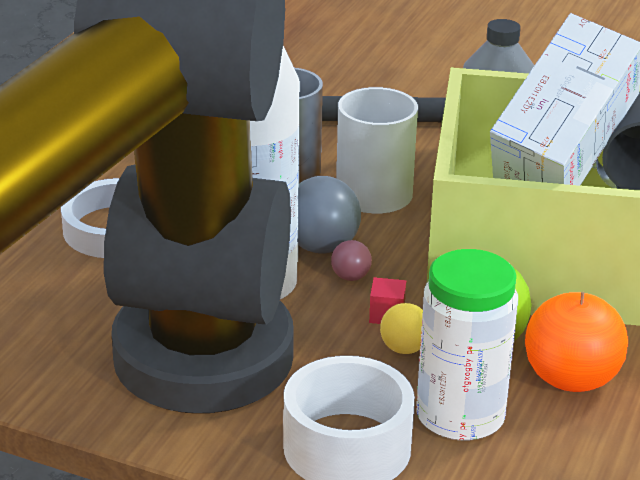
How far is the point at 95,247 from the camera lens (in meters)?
1.295

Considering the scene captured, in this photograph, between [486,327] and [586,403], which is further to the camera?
[586,403]

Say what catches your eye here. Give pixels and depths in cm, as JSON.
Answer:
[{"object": "box", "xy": [567, 105], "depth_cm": 118.5}, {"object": "ball", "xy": [402, 328], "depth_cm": 116.8}]

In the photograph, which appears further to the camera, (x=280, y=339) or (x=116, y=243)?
(x=280, y=339)

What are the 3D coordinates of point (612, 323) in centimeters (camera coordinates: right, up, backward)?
(21.8, -6.2, -112.5)

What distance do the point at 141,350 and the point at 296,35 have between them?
0.639 meters

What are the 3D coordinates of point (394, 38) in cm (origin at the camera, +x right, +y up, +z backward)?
(8.3, 22.4, -167.9)

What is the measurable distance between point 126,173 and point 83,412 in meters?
0.181

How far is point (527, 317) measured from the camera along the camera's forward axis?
1.174 meters

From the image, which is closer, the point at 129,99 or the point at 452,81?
the point at 129,99

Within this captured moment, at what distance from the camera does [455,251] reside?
1.078 metres

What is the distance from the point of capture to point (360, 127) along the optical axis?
1.325 metres

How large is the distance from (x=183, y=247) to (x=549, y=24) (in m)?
0.780

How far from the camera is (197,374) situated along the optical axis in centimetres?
110.9

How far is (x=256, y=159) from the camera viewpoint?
3.840 feet

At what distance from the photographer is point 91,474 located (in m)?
1.101

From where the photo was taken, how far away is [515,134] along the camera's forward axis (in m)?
1.179

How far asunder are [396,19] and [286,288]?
0.563 m
